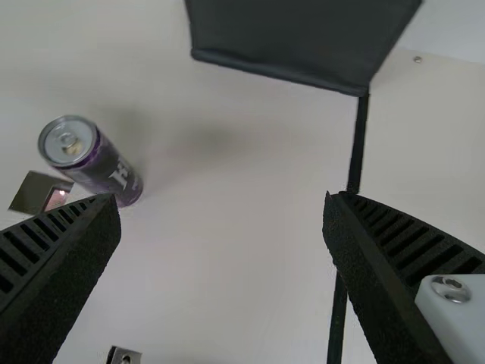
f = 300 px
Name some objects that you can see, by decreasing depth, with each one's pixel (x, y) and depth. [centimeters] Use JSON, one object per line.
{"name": "silver metal plate", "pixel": [38, 192], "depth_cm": 41.9}
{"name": "black bag", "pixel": [339, 45], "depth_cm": 41.4}
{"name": "black strap", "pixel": [337, 324], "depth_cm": 37.6}
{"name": "purple soda can", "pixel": [73, 145], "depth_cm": 28.1}

